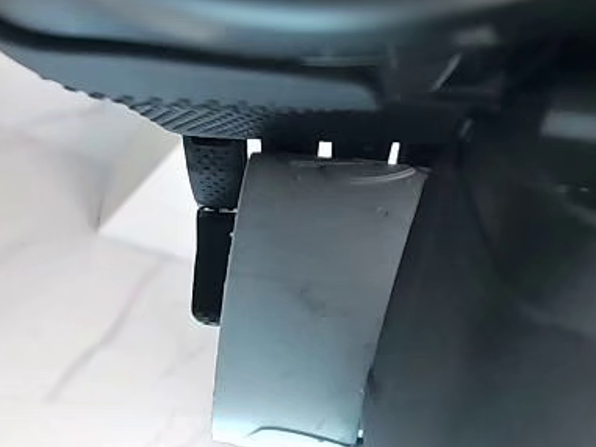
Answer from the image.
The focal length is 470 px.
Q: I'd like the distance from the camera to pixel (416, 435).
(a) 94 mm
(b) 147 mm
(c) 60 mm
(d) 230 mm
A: (c)
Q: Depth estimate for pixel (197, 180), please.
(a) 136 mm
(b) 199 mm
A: (a)
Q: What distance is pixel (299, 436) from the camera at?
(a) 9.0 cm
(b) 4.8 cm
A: (a)
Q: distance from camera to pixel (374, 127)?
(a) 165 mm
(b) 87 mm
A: (b)
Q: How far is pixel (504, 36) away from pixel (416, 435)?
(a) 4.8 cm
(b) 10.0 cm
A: (a)
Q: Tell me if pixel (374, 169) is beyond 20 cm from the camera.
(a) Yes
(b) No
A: (b)
